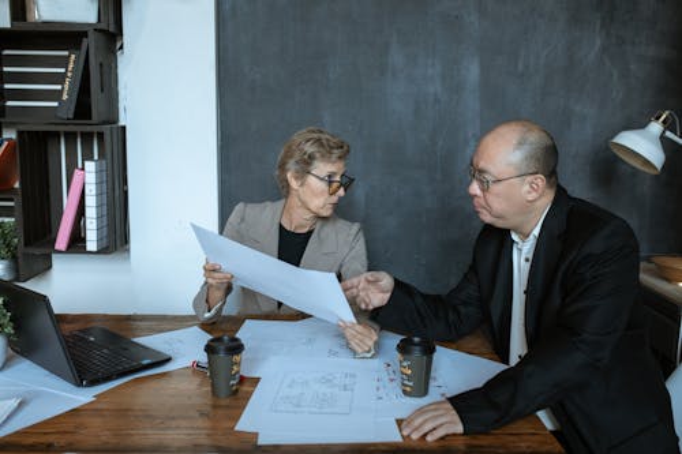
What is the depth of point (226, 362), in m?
1.55
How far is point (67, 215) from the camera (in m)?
2.97
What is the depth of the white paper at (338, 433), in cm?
138.0
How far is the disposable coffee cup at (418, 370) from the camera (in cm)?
156.0
